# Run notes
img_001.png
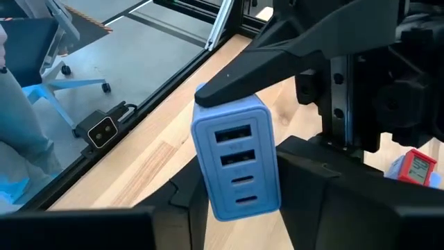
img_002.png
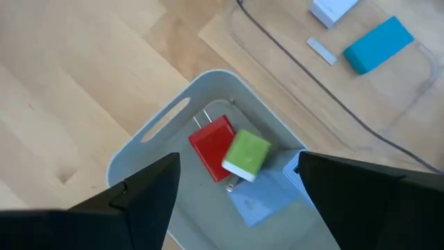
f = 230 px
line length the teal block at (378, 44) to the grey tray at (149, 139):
26.1 cm
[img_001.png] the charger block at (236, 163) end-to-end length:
4.5 cm
